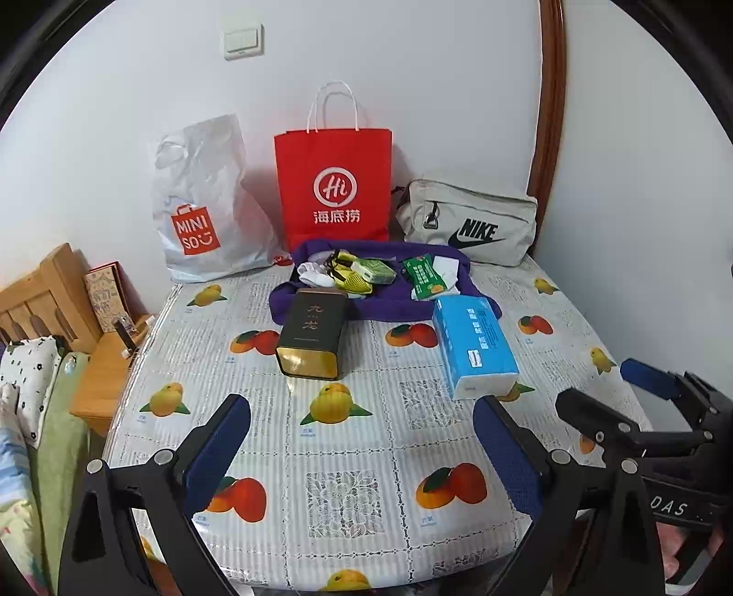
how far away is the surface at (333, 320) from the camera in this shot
37.4cm.
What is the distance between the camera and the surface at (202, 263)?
49.5cm.
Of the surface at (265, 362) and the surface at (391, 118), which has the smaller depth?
The surface at (265, 362).
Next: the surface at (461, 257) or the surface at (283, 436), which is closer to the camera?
The surface at (283, 436).
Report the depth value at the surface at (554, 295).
54.1cm.
